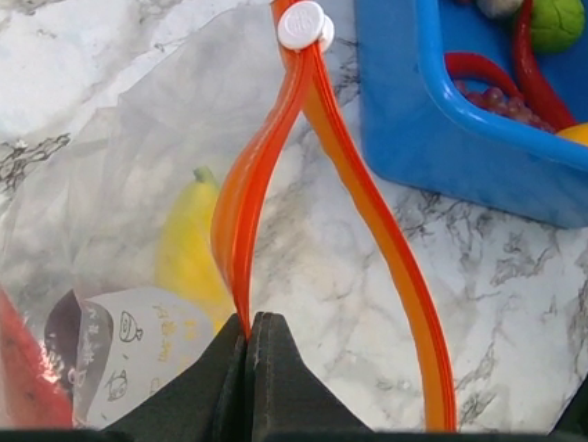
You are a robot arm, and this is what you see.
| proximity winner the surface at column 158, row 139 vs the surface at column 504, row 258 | the surface at column 158, row 139 |
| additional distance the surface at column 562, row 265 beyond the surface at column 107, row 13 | 11.5cm |
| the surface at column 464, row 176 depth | 46.9cm |
